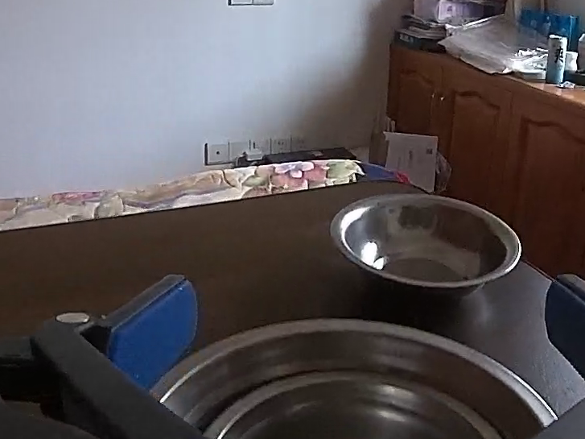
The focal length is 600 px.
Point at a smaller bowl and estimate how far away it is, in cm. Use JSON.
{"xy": [411, 238], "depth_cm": 43.3}
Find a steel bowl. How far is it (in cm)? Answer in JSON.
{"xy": [299, 383], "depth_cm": 25.1}
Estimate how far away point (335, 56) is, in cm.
225.7
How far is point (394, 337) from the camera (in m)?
0.266
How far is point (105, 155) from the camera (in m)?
1.967
